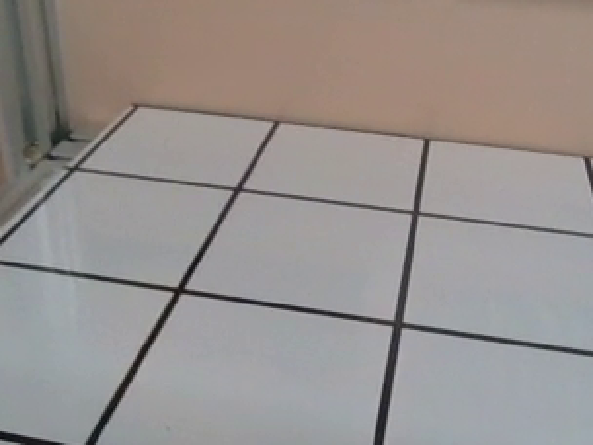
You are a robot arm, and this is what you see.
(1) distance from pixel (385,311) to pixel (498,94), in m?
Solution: About 0.202 m
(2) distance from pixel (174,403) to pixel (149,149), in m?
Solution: About 0.225 m
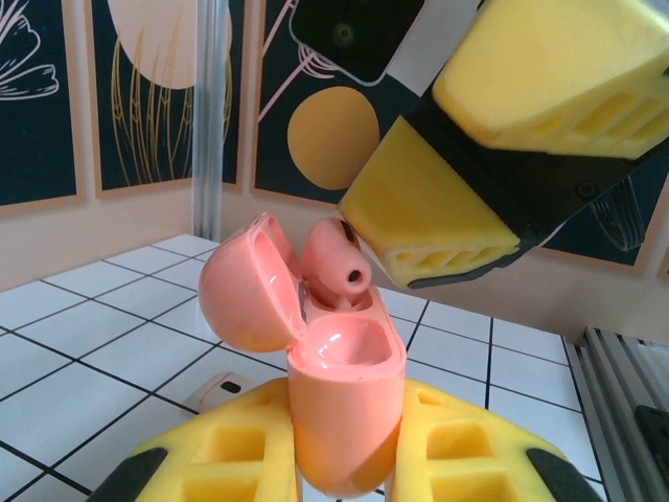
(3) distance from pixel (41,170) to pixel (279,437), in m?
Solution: About 0.625 m
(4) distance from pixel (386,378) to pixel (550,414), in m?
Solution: About 0.456 m
